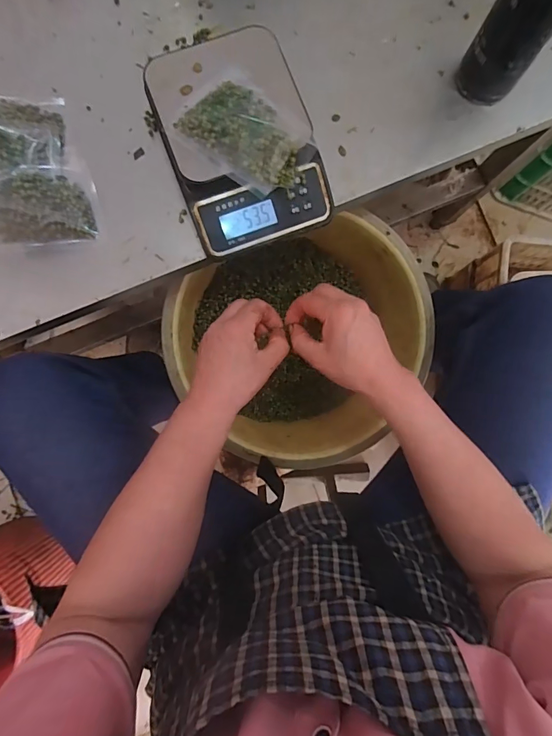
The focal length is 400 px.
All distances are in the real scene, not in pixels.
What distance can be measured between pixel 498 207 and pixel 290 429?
75.2 cm

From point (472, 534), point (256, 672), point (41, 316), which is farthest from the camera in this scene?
point (41, 316)

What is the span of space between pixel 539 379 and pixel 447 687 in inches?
12.03

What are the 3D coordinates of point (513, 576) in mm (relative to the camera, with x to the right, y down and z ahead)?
(194, 170, 327)

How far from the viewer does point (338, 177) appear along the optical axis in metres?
0.47

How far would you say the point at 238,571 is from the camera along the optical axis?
39.2cm

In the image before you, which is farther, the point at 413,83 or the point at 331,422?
the point at 331,422

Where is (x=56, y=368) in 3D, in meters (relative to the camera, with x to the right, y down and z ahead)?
(-0.227, 0.000, 0.415)

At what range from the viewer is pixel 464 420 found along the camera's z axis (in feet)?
1.50

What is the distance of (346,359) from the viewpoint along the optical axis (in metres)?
0.37

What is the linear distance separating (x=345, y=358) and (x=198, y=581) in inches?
10.57

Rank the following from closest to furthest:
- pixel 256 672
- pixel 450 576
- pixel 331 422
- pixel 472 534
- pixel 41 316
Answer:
pixel 256 672
pixel 472 534
pixel 450 576
pixel 41 316
pixel 331 422

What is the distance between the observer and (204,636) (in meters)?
0.36

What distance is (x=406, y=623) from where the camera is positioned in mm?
264

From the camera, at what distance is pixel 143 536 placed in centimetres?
34.4

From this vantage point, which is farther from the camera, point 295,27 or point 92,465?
point 295,27

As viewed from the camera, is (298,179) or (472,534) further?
(298,179)

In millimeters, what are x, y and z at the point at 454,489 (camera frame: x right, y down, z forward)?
(158, 107, 354)

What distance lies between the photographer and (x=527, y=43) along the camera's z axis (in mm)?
397

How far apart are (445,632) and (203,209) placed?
423mm

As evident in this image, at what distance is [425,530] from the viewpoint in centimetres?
42.8

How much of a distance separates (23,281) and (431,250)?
836mm

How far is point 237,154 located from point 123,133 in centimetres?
17.6
